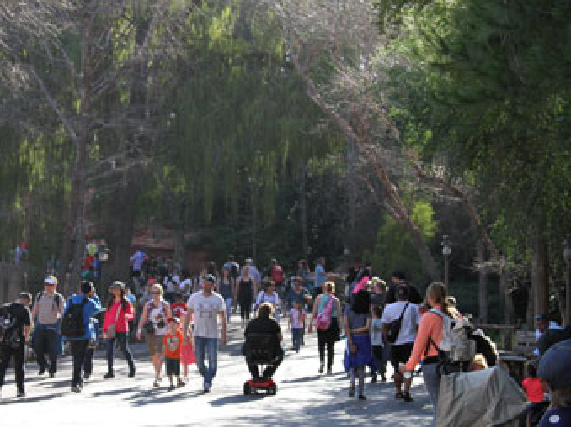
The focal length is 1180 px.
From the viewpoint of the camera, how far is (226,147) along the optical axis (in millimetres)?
35507

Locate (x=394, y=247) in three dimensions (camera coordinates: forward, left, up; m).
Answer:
(40.38, -3.73, -1.18)

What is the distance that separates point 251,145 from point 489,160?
2101 cm

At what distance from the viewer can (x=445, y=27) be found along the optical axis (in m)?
12.4

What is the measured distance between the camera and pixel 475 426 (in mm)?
9297

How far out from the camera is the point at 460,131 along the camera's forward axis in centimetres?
1421

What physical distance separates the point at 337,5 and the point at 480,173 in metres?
15.4

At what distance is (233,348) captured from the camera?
2725 centimetres

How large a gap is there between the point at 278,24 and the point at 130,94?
16.0ft

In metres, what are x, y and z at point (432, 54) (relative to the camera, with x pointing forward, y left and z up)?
(12.26, -1.50, 1.63)

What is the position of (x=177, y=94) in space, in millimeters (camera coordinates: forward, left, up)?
(35389, 3241, 3568)

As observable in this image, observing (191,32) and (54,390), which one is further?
(191,32)

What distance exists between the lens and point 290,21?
106 feet

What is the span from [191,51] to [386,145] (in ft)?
21.7

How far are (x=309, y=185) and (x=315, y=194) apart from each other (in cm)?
71

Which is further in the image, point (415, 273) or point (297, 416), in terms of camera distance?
point (415, 273)

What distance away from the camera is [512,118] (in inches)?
474

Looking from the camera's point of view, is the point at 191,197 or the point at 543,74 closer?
the point at 543,74

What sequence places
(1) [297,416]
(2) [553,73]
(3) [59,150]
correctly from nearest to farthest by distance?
(2) [553,73] < (1) [297,416] < (3) [59,150]

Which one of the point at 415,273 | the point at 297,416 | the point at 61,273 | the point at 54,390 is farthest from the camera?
the point at 415,273

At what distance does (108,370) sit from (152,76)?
15.6 meters

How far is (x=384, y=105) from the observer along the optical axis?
28.9 meters

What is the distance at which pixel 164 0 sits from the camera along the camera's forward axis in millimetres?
29868
